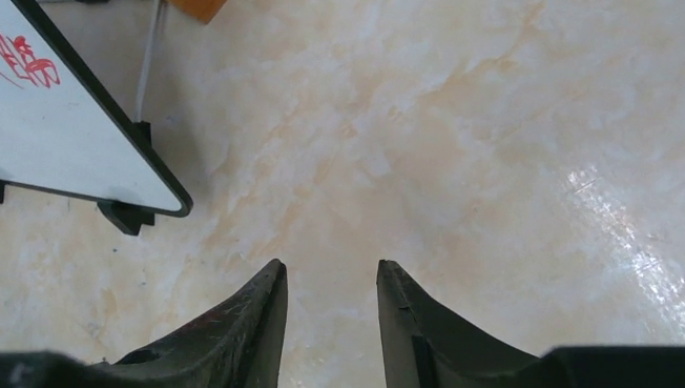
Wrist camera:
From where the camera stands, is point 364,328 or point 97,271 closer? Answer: Going with point 364,328.
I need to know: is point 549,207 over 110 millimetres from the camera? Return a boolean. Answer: true
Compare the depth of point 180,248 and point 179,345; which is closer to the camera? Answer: Should be point 179,345.
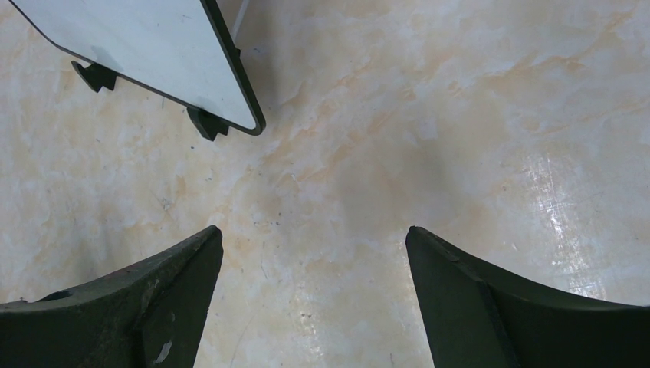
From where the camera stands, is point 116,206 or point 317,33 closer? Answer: Going with point 317,33.
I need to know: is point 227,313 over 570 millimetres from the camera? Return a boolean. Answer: false
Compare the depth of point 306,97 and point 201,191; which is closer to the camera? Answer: Should be point 306,97.
